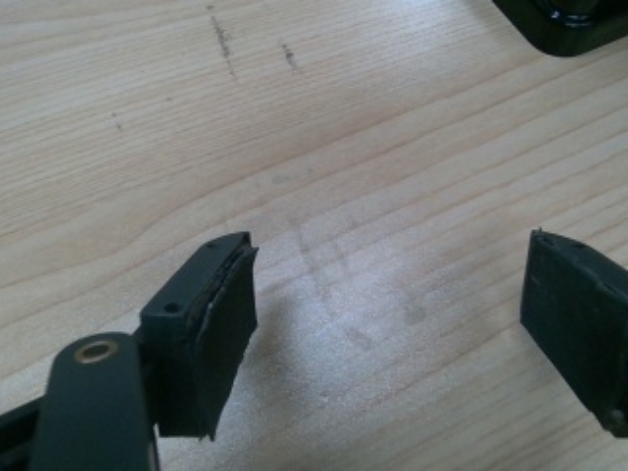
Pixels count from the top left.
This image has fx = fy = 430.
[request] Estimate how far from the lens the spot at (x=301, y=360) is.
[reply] 4.4in
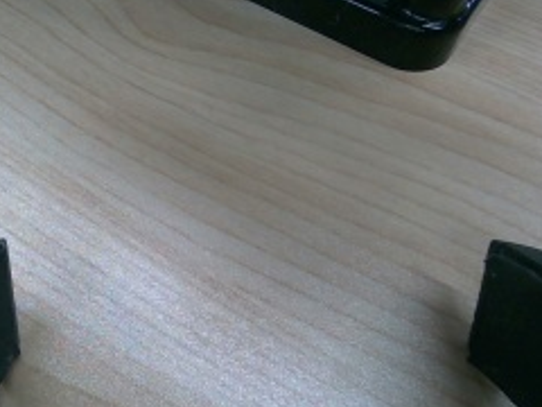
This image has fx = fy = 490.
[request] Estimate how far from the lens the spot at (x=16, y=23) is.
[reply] 5.2in
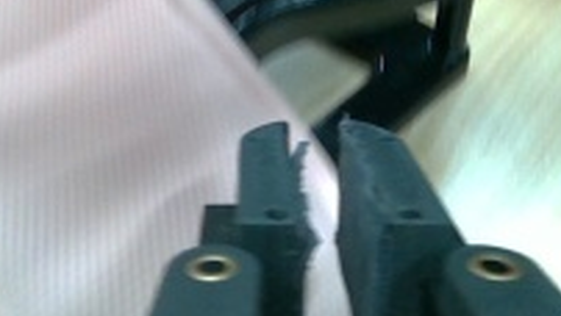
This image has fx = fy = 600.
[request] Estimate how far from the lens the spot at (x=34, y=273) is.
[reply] 6.1in
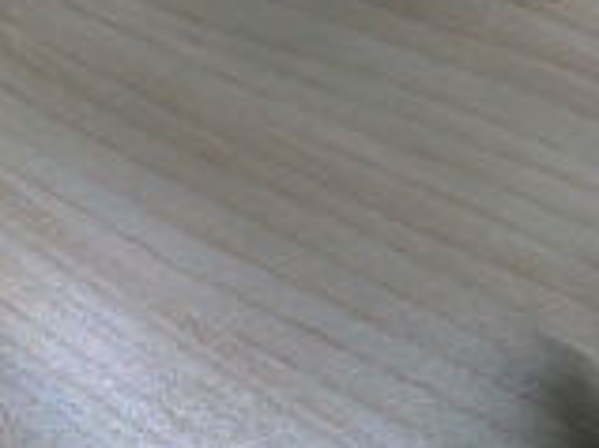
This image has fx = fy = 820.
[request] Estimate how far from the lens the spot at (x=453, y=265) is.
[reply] 4.4in
